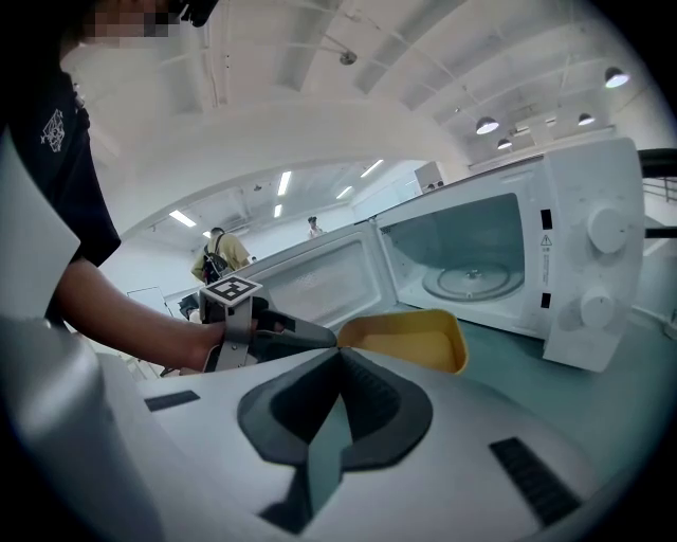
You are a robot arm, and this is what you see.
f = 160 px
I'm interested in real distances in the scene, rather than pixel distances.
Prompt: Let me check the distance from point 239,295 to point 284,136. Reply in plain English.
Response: Somewhere around 255.4 centimetres.

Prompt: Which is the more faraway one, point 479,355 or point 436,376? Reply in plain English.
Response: I think point 479,355.

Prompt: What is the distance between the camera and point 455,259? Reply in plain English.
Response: Somewhere near 42.8 centimetres.

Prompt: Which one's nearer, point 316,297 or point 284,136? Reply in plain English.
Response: It looks like point 316,297 is nearer.

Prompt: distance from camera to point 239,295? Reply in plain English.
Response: It's roughly 17.8 centimetres from the lens.

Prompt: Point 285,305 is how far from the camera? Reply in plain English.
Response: Roughly 34.5 centimetres.

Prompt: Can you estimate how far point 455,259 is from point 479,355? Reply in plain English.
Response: Best guess: 32.0 centimetres.

